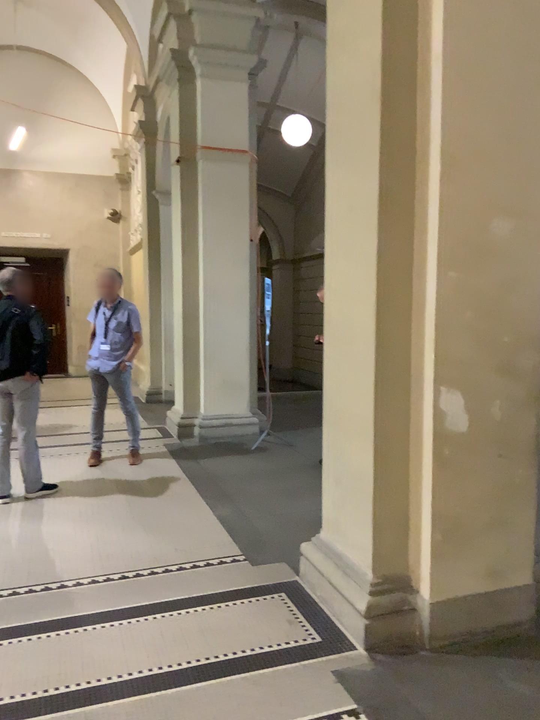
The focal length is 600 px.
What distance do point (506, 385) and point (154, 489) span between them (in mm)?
3034

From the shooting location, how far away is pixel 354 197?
2.75 m

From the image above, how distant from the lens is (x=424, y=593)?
2637 mm

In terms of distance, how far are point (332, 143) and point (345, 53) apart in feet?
1.27

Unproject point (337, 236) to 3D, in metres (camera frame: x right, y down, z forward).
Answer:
(0.31, -0.57, 2.83)

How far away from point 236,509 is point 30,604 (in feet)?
5.57

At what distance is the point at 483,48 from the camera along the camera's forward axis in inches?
98.3

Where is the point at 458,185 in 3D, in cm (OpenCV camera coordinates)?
(79, -73, 254)

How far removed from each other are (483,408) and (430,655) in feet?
3.59

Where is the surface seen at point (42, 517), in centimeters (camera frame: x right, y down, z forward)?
(-159, 111, 416)

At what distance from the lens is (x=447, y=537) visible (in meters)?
2.65

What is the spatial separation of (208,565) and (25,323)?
2380mm

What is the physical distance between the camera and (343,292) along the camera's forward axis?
2871mm

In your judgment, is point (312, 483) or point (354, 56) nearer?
point (354, 56)

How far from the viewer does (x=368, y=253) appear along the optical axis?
8.98 feet

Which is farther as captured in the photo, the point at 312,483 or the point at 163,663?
the point at 312,483

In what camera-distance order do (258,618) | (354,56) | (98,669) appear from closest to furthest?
(98,669)
(354,56)
(258,618)

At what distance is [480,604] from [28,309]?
12.2 feet

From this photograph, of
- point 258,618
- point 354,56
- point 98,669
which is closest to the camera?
point 98,669

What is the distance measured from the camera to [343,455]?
9.56ft

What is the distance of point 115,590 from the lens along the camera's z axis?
10.3ft

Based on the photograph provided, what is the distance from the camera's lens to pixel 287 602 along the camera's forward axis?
303 cm
